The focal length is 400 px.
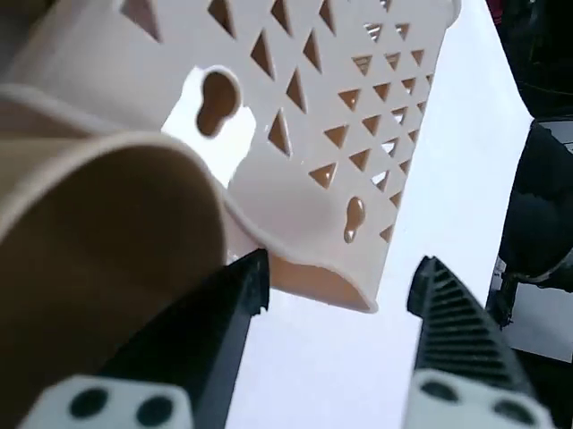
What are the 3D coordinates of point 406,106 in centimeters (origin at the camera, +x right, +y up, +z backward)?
(5.5, 5.3, -19.7)

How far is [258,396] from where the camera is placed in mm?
215

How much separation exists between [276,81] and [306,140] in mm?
24

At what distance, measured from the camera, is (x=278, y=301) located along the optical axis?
0.224 metres

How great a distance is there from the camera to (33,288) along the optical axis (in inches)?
5.38

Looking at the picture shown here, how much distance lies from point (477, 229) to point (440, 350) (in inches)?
15.05

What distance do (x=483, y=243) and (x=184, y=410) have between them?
0.438 meters

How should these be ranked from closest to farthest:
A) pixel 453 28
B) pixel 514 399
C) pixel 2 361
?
pixel 514 399
pixel 2 361
pixel 453 28

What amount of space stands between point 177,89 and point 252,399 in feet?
0.541

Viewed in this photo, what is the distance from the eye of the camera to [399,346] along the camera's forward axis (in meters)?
0.321

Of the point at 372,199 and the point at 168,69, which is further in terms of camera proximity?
the point at 372,199

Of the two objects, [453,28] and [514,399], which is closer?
[514,399]

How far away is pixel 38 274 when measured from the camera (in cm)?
13.7

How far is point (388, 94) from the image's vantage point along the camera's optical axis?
7.30 inches

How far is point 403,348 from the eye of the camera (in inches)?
12.78

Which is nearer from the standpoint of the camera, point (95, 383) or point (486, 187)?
point (95, 383)

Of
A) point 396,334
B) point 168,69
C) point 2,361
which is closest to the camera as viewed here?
point 168,69

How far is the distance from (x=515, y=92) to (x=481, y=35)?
0.128 meters

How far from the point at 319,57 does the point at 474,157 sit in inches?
12.91

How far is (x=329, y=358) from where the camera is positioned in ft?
0.846

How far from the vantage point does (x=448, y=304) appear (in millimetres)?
104

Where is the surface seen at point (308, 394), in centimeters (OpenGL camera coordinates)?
(0.8, -10.9, -24.4)

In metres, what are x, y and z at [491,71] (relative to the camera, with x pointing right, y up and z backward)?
(0.222, 0.162, -0.456)
